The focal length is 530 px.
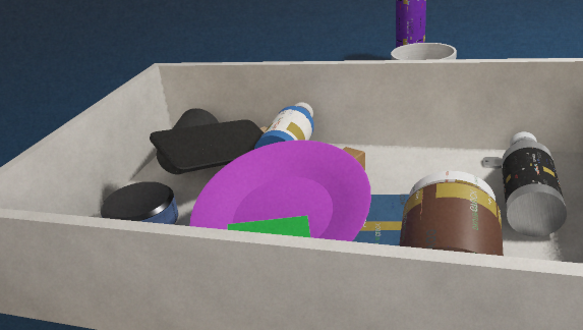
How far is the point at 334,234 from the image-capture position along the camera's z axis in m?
0.50

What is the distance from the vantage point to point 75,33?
1.58 m

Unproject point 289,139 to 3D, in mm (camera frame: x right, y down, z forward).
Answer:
(-2, -30, 610)

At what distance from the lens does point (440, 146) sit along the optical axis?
71.4 cm

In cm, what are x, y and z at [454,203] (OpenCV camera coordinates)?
(12.8, 3.0, 41.8)

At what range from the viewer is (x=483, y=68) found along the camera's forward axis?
650 mm

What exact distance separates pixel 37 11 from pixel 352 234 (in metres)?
1.92

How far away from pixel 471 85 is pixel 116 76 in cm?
78.7

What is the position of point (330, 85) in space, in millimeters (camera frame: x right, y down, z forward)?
(52, -107, 715)

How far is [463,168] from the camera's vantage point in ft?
2.17

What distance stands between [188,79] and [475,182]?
18.44 inches

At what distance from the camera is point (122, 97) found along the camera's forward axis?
692 mm

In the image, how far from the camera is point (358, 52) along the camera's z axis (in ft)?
3.71

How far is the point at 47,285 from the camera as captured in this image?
18.21 inches

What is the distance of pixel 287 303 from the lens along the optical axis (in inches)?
15.30

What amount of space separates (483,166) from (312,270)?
0.38 m
